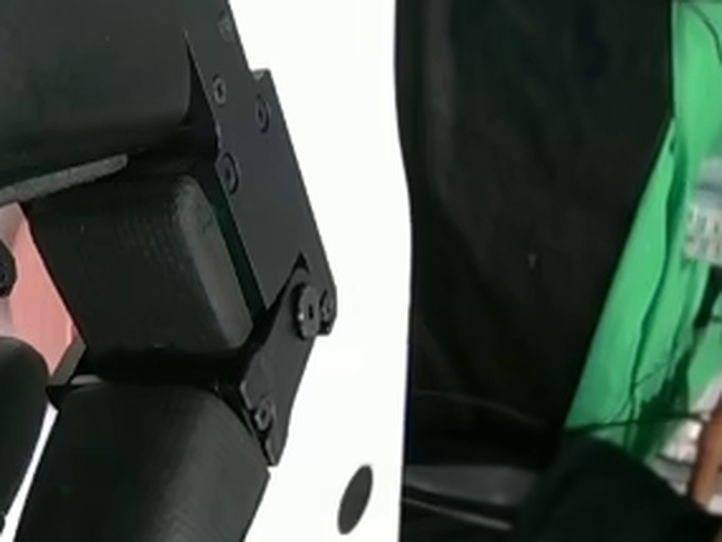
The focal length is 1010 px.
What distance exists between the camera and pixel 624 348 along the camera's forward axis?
1.11 meters

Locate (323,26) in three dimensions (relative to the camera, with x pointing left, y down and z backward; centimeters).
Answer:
(2.2, -13.1, -56.1)

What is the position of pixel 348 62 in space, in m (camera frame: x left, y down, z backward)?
(0.009, -0.118, -0.596)

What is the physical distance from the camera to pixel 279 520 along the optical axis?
2.171ft

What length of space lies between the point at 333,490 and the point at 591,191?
43.5 centimetres

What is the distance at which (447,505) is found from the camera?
1.07 meters

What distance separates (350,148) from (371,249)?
0.09 metres

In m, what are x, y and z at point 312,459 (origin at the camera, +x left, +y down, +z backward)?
(0.033, 0.130, -0.687)

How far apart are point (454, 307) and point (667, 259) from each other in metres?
0.22

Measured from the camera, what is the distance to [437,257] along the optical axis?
112.9cm

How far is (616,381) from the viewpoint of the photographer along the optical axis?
1.14m

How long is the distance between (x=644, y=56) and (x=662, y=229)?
190 mm

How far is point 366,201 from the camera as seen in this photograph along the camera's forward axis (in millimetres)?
664

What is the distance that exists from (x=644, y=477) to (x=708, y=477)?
209mm

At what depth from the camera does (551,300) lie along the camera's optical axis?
3.580ft

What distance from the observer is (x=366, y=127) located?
63.8 centimetres

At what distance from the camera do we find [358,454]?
0.77 metres
